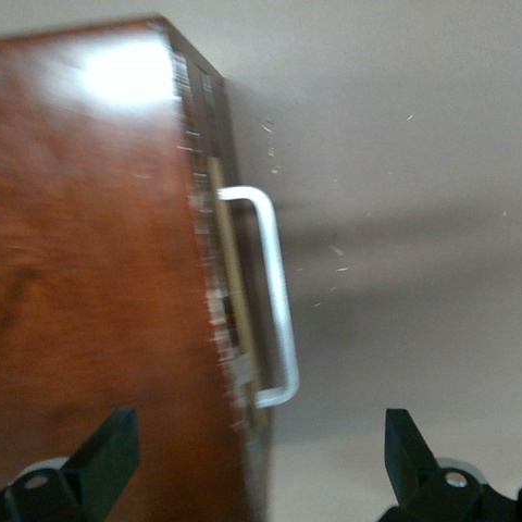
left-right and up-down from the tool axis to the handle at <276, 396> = right by 0.1 cm and down by 5.4 cm
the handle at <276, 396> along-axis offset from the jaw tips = 16.0 cm
